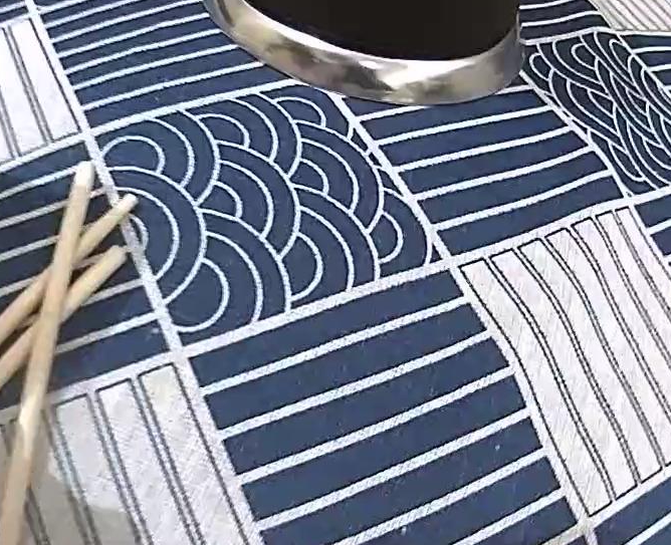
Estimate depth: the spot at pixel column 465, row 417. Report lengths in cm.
approximately 14.3 centimeters

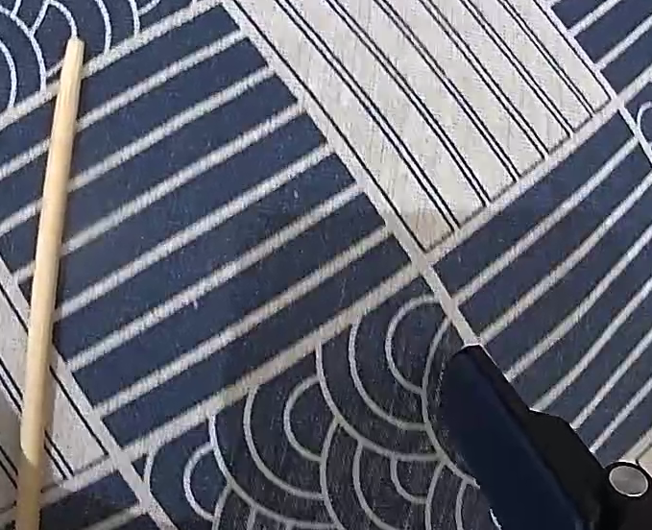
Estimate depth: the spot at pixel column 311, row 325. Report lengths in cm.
approximately 12.1 centimeters

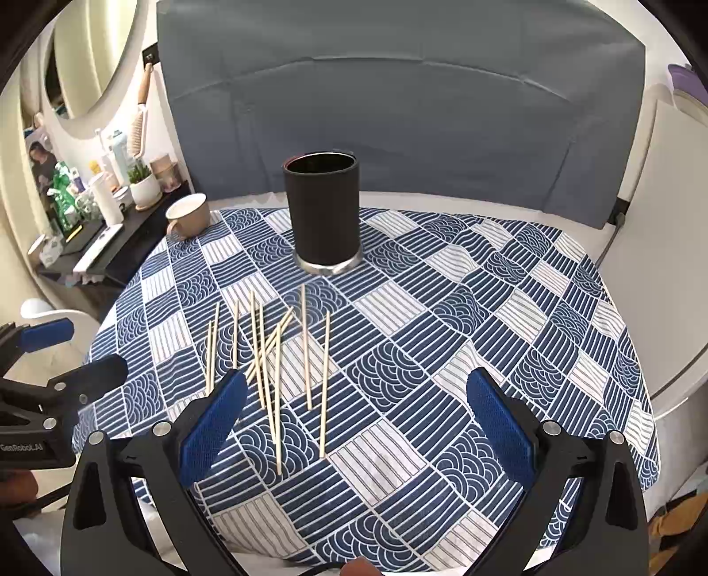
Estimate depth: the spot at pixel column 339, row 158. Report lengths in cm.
approximately 37.8 centimeters

